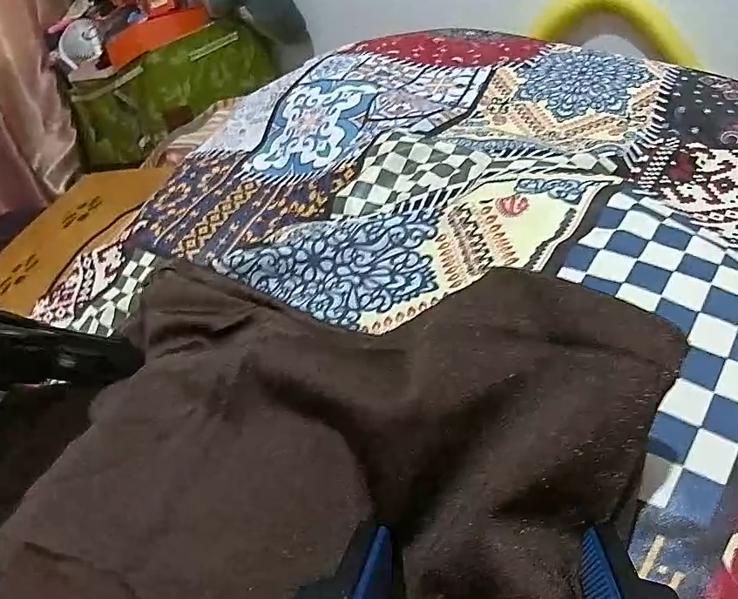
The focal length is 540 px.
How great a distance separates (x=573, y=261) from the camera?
0.193 metres

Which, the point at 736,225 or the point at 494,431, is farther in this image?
the point at 736,225

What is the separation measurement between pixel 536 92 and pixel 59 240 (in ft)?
2.073

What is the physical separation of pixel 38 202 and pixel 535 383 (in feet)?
5.723

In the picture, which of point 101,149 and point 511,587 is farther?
point 101,149

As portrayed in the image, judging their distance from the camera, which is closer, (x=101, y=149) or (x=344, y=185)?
(x=344, y=185)

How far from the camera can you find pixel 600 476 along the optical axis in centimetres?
11.4

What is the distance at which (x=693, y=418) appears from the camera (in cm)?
13.4

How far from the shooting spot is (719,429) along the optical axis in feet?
0.422

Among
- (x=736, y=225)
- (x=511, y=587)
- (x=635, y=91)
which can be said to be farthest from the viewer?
(x=635, y=91)

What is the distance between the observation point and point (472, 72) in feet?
1.691

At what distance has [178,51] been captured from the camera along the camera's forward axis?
1298mm

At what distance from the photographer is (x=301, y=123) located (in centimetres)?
53.1

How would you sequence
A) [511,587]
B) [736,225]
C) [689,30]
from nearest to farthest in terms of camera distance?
[511,587] < [736,225] < [689,30]

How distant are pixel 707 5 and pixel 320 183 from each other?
3.307ft

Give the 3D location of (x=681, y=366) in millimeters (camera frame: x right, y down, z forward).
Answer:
(97, 18, 147)

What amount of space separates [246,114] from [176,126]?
1.887 ft

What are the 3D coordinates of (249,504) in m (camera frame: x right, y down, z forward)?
(-0.034, 0.053, 0.135)

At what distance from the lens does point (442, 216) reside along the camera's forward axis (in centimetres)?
24.7

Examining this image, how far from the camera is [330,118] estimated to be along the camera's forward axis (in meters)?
0.508

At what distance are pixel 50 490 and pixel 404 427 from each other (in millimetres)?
127

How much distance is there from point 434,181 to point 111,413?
0.899 feet

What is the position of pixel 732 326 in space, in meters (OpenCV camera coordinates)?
(0.120, 0.004, 0.151)
